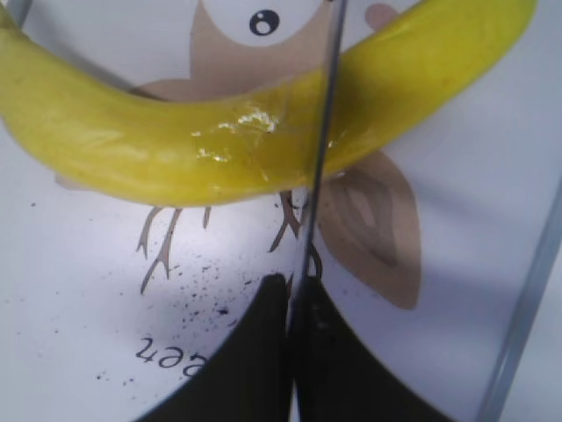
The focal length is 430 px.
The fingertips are 42 mm off the table.
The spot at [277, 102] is 34 mm above the table.
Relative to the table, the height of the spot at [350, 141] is 32 mm.
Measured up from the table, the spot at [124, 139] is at 36 mm.
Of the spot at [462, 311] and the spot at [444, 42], the spot at [444, 42] is higher.
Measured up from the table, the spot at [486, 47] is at 31 mm.
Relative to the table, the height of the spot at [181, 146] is 36 mm.
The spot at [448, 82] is 31 mm above the table.
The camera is 161 mm above the table.
